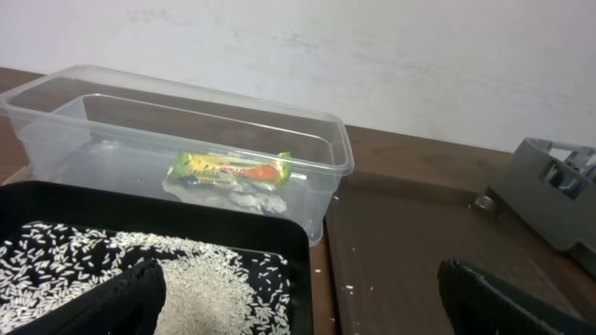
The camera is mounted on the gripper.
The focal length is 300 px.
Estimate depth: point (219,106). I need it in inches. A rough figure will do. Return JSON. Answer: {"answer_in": 15}
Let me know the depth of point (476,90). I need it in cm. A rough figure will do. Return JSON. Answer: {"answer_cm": 62}
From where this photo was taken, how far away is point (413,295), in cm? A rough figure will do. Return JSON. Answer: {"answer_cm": 30}
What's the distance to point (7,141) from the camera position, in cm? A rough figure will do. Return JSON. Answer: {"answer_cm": 36}
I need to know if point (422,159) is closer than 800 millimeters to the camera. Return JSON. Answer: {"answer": true}
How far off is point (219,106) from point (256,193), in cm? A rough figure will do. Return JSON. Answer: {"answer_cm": 13}
